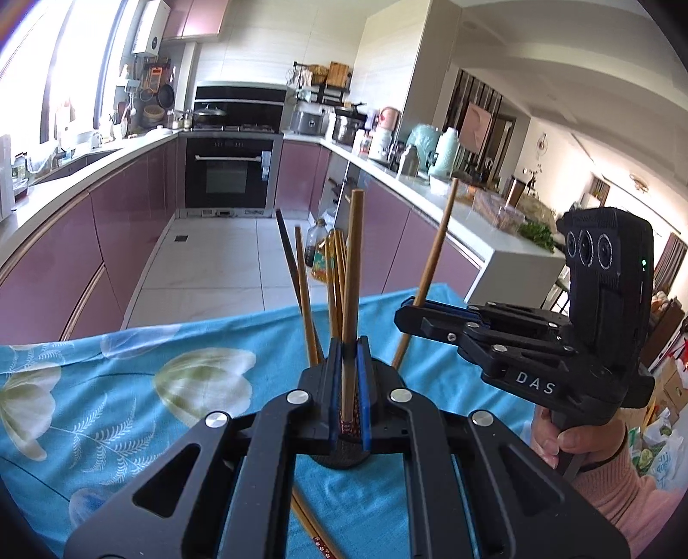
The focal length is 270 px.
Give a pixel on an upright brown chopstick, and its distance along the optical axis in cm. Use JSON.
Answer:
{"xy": [353, 267], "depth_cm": 11.7}

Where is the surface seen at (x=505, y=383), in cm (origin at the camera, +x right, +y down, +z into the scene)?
(7.5, 5.0, 10.1)

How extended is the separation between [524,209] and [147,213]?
110.42 inches

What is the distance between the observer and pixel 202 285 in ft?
4.71

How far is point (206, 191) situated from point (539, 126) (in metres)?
5.13

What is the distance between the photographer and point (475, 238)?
0.69 meters

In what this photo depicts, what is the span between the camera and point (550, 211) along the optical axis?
5.988 ft

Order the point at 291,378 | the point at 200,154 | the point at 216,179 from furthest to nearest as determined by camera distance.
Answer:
the point at 216,179 > the point at 200,154 > the point at 291,378

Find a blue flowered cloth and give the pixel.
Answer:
[128,387]

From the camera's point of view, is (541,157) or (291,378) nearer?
(291,378)

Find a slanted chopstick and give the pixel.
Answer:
[434, 254]

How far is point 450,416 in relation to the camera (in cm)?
7.3

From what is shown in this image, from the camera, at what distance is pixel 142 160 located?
104.7 centimetres

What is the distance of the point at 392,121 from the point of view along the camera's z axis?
1.52 meters

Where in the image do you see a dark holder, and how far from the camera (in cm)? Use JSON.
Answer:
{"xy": [339, 459], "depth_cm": 21.4}

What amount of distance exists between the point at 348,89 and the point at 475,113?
1.91 m

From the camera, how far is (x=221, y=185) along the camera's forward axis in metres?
2.03

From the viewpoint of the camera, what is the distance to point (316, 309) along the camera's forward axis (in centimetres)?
40.8

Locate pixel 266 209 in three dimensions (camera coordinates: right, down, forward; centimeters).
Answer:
(-73.5, -62.7, 230.5)

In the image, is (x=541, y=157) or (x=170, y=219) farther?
(x=541, y=157)

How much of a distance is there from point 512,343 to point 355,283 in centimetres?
9.1
